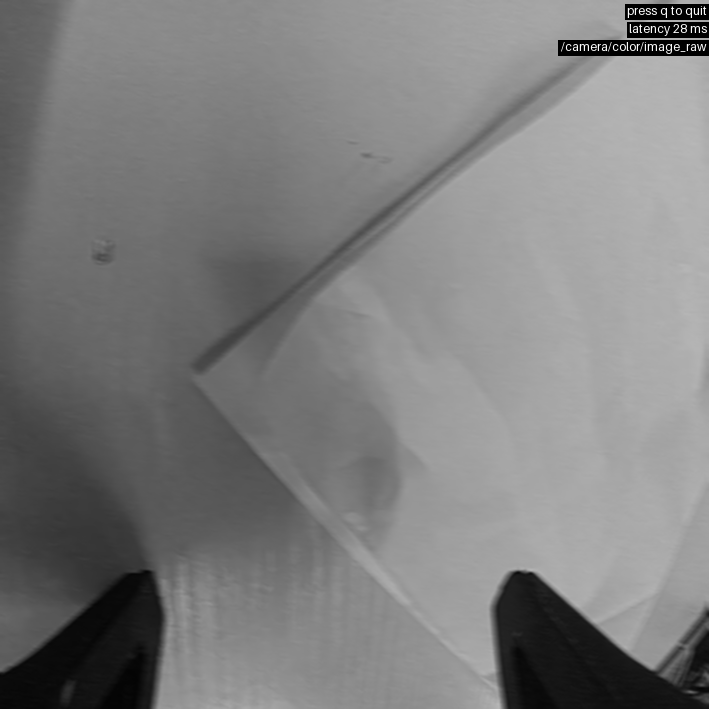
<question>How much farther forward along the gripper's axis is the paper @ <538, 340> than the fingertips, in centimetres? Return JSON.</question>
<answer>{"result_cm": 7.3}</answer>
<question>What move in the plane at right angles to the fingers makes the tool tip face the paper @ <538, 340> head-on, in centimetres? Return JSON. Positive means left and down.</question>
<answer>{"left_cm": -6.3, "down_cm": -2.4}</answer>
